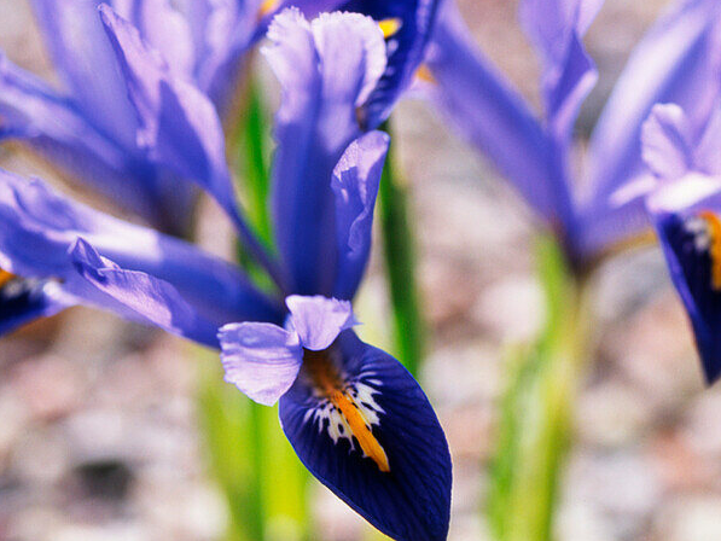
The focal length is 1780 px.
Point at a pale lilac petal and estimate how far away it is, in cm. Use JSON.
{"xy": [317, 129], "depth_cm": 21.2}
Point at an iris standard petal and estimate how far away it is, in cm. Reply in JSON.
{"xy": [118, 243], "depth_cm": 21.6}
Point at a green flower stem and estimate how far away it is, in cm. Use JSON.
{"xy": [265, 511], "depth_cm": 27.1}
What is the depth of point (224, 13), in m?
0.220
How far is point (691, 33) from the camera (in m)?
0.236
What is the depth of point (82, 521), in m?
0.336
